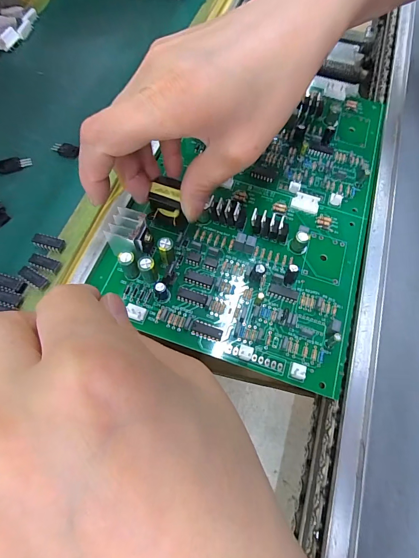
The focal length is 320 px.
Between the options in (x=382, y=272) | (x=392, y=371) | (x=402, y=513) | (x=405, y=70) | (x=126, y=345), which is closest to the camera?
(x=126, y=345)

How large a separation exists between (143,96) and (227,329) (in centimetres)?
13.0

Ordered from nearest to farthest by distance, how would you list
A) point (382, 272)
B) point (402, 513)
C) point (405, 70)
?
point (402, 513), point (382, 272), point (405, 70)

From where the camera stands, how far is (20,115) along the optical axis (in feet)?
0.838

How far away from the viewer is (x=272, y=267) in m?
0.212

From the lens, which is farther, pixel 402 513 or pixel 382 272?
pixel 382 272

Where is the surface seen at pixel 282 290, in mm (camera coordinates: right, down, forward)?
(47, 8, 203)

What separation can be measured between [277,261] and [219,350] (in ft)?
0.238

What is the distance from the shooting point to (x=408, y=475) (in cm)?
15.6

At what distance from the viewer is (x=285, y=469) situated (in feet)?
0.833

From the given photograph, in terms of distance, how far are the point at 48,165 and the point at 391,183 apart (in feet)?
0.839

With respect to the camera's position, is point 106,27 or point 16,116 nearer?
point 16,116

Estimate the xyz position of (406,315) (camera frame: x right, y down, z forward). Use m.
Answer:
(0.118, 0.022, 0.189)

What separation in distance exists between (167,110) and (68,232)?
107mm

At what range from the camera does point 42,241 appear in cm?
19.0

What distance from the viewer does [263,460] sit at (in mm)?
254

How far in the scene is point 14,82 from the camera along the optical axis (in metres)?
0.274

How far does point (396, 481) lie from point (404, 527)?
0.059ft

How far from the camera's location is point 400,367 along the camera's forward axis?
17.9cm

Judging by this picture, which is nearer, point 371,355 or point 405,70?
point 371,355

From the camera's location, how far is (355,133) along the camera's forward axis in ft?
0.877

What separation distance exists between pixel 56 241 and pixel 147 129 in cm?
9.3

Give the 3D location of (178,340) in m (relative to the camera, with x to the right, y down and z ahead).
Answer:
(-0.019, 0.037, 0.189)
